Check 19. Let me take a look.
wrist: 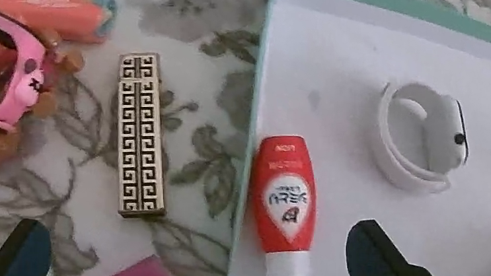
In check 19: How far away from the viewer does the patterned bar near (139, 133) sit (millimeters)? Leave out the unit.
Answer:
189
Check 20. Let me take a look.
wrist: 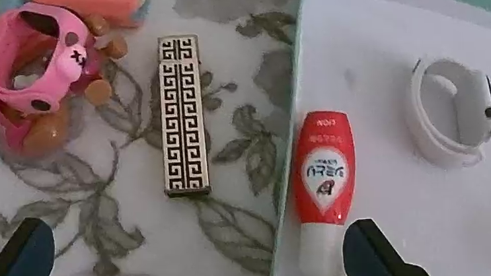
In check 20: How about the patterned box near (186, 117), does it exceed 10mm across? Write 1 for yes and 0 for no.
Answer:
1
